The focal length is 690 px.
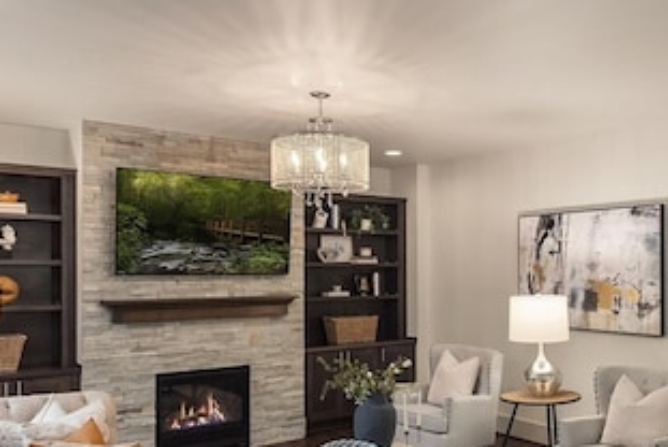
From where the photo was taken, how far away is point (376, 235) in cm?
723

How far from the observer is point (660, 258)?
4637 millimetres

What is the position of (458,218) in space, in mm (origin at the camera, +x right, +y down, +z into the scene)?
(1216, -48, 6657)

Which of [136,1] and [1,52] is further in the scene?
[1,52]

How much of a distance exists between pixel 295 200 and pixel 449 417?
250cm

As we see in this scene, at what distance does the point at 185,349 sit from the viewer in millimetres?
5707

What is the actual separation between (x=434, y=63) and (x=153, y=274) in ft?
9.68

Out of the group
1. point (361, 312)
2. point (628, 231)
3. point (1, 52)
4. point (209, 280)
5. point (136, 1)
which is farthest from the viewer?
point (361, 312)

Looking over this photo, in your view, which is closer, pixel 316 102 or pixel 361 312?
pixel 316 102

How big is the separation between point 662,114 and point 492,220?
1970 mm

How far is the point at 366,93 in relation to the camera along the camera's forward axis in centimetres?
435

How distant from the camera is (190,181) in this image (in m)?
5.80

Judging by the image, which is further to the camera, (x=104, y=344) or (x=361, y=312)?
(x=361, y=312)

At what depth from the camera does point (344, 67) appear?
3.87 m

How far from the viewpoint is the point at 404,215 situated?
7.09m

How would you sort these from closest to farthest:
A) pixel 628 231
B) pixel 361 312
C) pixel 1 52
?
pixel 1 52, pixel 628 231, pixel 361 312

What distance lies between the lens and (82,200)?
5494mm

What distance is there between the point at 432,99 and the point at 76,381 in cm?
323

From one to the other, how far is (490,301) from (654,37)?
3.42 meters

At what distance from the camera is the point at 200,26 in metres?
3.43

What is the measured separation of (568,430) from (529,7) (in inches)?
92.8

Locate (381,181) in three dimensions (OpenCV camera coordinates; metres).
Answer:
(0.52, -0.42, 7.38)

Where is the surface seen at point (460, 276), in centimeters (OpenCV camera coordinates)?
(123, 51, 660)
